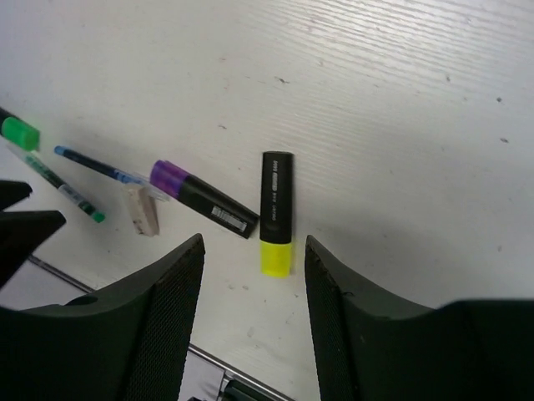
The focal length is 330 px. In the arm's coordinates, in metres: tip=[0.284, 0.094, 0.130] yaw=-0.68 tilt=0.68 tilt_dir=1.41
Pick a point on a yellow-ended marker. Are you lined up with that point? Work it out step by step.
Yellow-ended marker: pixel (277, 213)
Where the gripper would land if lowered straight down: (315, 183)
Offset right in the image ≈ -0.027 m
Offset up in the image ≈ -0.024 m
Image right, in the arm's axes = (cos(yaw), sin(yaw)) = (cos(-0.68), sin(-0.68)) = (0.778, -0.629)
Image up, in the arm's axes = (-sin(yaw), cos(yaw)) = (0.629, 0.778)
Move = offset right × image right + offset up × image up = -0.027 × (0.778, -0.629) + (-0.024) × (0.629, 0.778) = (-0.036, -0.002) m
Goal = tip + move = (0.284, 0.094) + (-0.036, -0.002) = (0.248, 0.092) m
Length of the move = √((-0.036)² + (-0.002)²) = 0.036 m
Lined up (within 0.02 m)? 0.036 ≥ 0.02, so no
